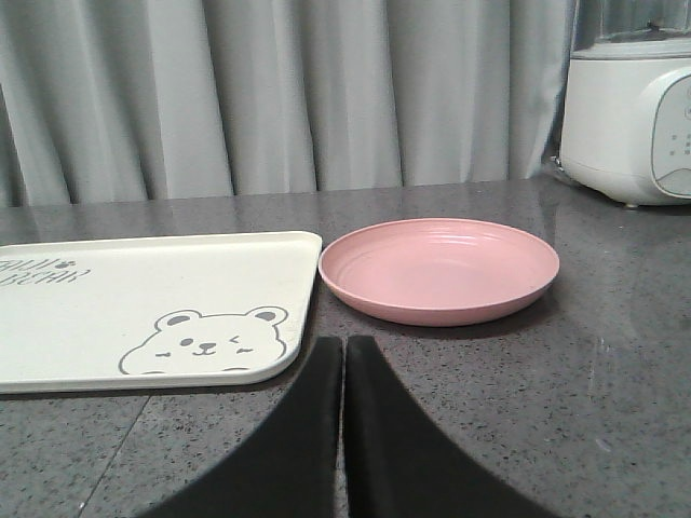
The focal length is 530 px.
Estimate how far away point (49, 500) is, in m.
0.27
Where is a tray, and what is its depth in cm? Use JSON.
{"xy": [430, 270], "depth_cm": 48.3}
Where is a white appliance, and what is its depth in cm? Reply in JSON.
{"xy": [627, 105], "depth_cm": 57.5}
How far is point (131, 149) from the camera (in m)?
0.80
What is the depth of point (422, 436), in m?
0.08
